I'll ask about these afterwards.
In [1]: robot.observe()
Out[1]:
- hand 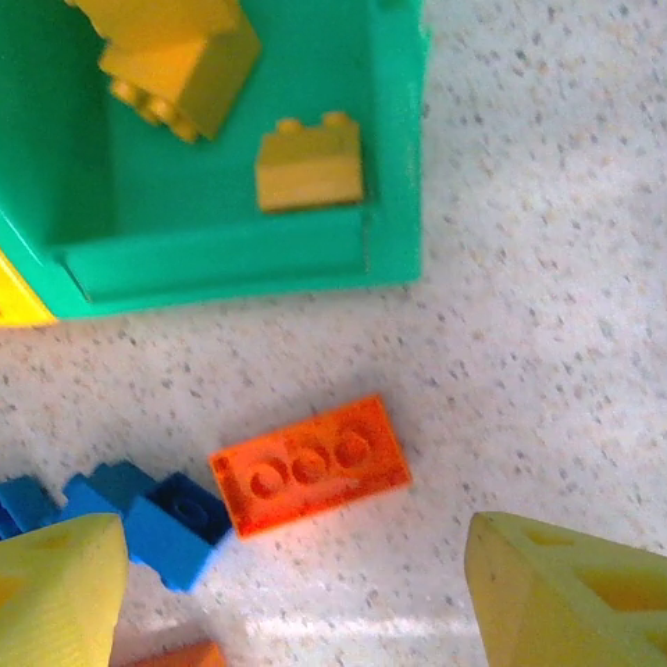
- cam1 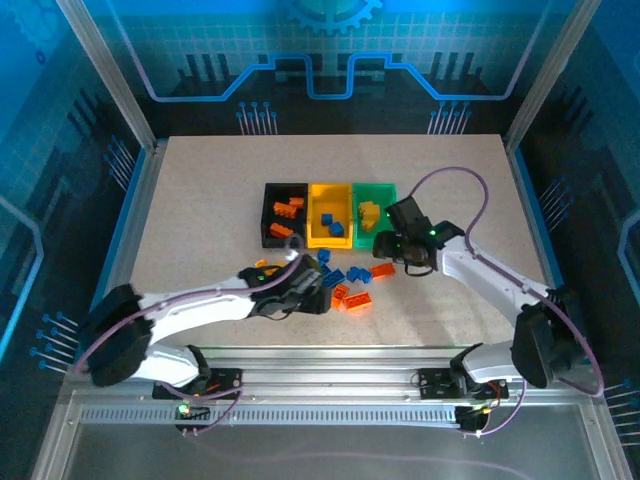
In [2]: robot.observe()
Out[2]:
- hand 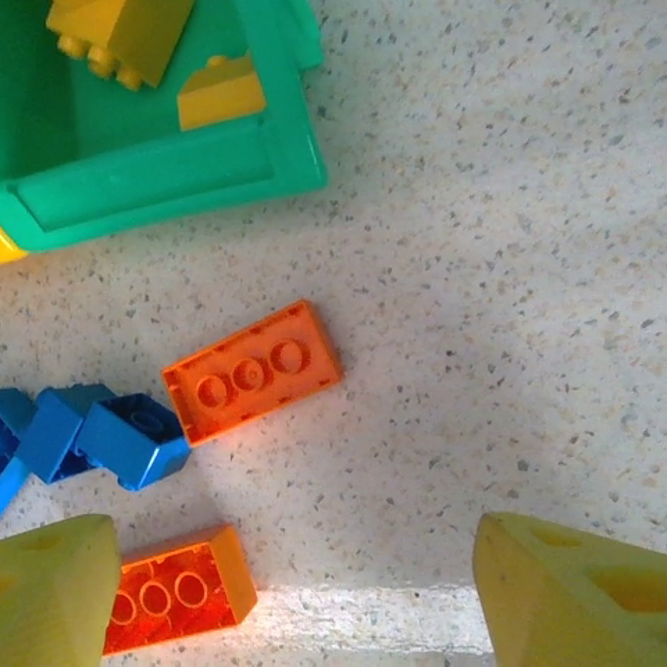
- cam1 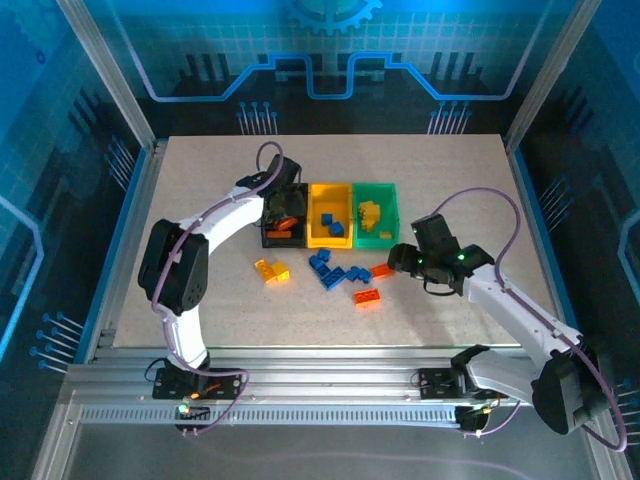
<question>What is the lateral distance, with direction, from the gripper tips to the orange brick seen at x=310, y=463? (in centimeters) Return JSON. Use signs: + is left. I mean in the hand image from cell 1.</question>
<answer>{"left_cm": -0.6}</answer>
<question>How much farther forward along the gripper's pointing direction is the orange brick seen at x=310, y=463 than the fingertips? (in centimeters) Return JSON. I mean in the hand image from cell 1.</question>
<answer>{"result_cm": 8.2}</answer>
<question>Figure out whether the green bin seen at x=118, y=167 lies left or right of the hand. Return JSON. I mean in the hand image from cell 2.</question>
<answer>{"result": "left"}</answer>
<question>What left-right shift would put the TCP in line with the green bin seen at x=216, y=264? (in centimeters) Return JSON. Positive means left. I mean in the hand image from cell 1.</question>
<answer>{"left_cm": 2.3}</answer>
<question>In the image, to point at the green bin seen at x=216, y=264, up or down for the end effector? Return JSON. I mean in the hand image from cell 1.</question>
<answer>{"result": "up"}</answer>
